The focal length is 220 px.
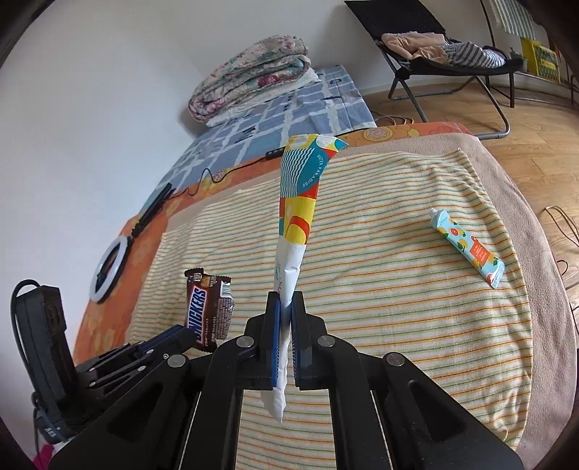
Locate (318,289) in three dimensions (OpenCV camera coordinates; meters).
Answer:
(0.035, 0.051, 0.223)

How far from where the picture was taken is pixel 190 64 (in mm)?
1173

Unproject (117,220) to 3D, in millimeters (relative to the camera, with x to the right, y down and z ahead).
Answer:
(-711, -84, 750)

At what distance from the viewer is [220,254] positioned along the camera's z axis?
32.1cm

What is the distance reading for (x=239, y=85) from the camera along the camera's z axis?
3.143ft

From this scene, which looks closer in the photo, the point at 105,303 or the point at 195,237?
the point at 195,237

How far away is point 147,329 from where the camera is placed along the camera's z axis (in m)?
0.30

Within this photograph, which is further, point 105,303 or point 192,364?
point 105,303

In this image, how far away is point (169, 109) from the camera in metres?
1.04

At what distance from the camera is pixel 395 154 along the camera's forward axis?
0.28 metres

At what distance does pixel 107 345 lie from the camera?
35.1 centimetres

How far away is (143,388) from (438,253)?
243mm

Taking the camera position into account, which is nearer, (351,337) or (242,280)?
(351,337)

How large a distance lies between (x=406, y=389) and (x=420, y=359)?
0.13 metres

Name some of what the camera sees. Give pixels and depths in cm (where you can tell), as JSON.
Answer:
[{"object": "towel", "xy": [398, 325], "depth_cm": 16.8}, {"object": "ring light", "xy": [108, 269]}, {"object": "printed tube", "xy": [468, 248], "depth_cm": 16.1}]

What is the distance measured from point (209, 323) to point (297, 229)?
135 mm

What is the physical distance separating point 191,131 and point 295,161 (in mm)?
1420

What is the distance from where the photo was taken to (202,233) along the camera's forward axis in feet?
1.22
